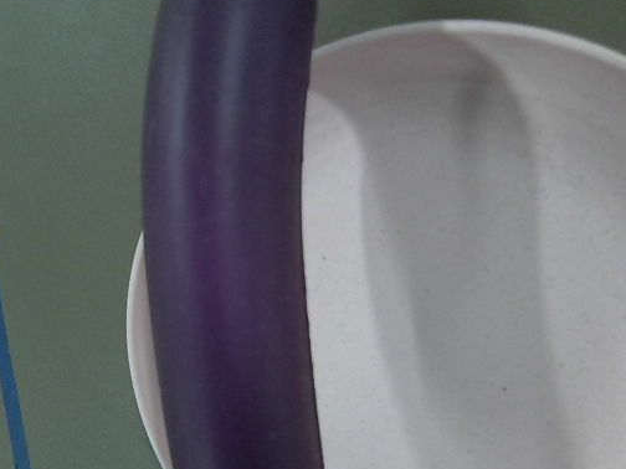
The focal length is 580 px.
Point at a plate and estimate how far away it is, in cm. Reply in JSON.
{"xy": [465, 151], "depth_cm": 18.3}
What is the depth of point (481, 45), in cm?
16.0
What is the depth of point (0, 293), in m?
0.284
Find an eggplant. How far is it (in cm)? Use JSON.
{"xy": [232, 40], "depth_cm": 9.3}
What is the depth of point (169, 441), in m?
0.112
